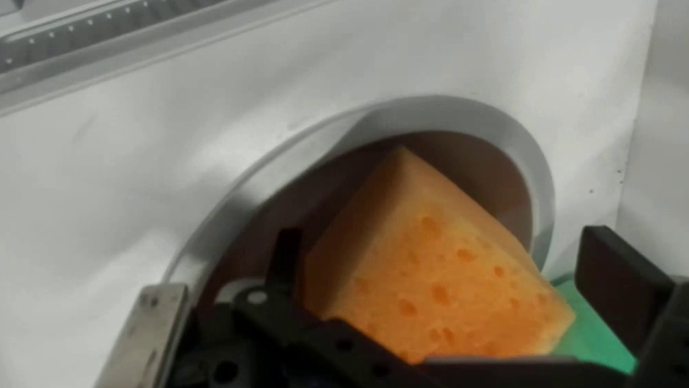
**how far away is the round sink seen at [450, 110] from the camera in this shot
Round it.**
15 cm

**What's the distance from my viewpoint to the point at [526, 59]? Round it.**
16 cm

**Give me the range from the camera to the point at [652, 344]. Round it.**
9 cm

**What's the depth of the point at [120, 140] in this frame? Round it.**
12 cm

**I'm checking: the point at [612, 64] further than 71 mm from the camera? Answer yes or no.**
yes

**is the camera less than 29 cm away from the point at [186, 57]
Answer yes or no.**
yes

